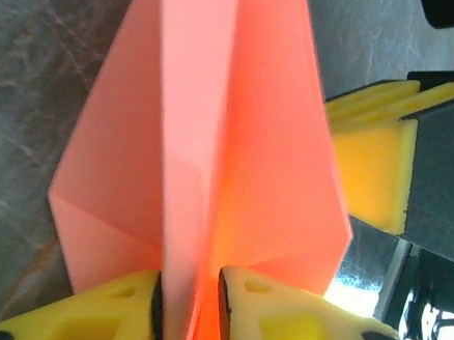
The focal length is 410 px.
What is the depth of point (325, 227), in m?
0.108
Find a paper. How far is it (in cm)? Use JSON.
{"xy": [196, 170], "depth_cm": 9.3}
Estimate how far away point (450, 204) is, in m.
0.119
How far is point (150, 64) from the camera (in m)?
0.098
